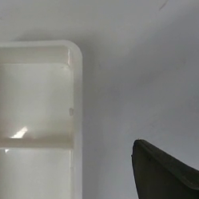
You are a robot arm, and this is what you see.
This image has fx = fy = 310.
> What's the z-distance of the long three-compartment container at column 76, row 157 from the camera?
10.1 in.
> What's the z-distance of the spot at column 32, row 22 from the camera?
12.3 in.
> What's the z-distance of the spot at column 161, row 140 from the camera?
12.6 in.
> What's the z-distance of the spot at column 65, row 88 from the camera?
12.3 in.
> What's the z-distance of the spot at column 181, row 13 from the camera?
12.7 in.
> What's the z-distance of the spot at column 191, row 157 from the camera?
12.7 in.
